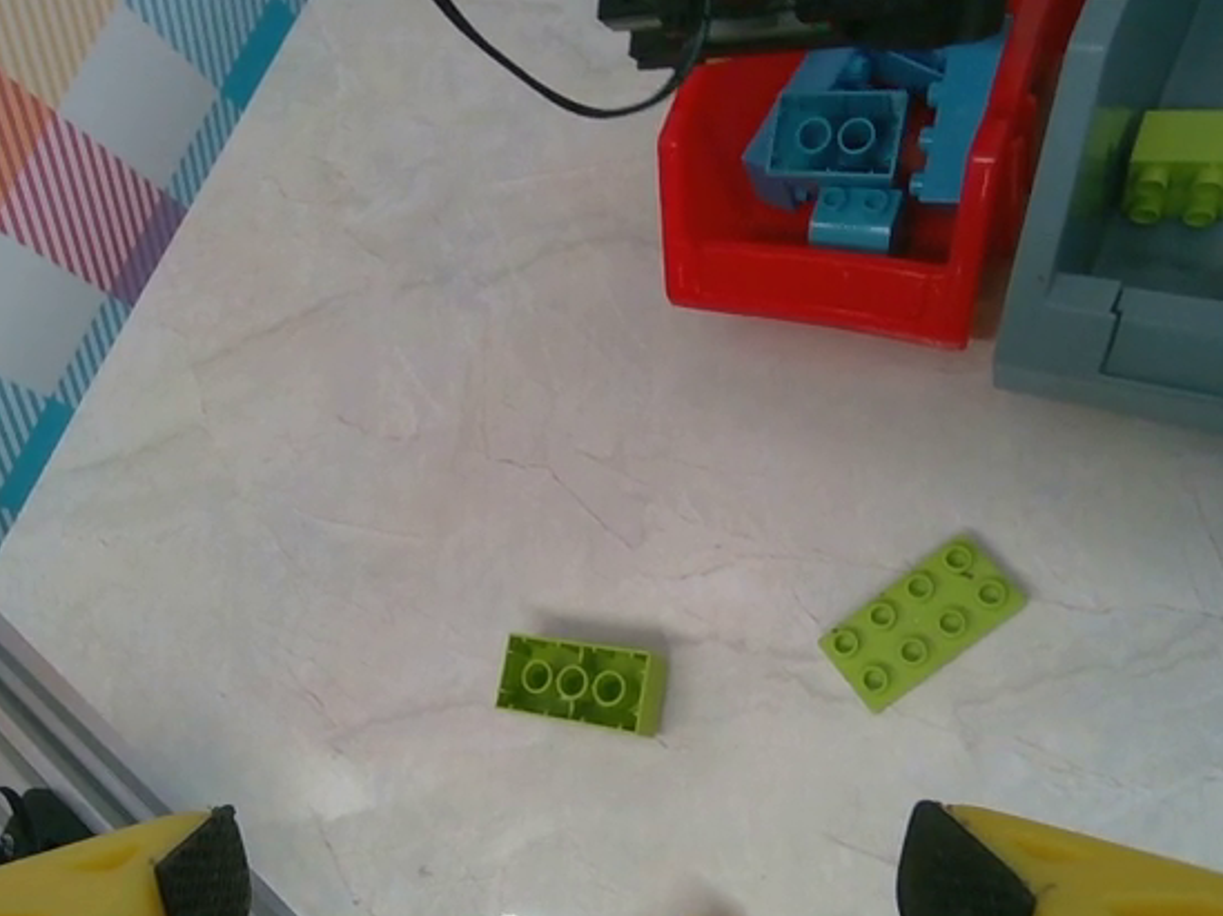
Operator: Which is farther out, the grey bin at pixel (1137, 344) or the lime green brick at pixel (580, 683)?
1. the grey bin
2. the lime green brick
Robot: 2. the lime green brick
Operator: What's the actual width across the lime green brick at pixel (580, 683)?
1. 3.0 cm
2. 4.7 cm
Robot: 1. 3.0 cm
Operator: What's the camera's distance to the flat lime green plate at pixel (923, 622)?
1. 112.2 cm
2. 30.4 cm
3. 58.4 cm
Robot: 2. 30.4 cm
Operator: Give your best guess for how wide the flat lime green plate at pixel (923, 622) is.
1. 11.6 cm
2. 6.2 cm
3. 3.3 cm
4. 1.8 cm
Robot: 3. 3.3 cm
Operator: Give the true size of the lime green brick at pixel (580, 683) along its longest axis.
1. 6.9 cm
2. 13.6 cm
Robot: 1. 6.9 cm
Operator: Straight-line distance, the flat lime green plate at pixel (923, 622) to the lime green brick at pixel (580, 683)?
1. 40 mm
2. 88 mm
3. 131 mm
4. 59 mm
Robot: 3. 131 mm
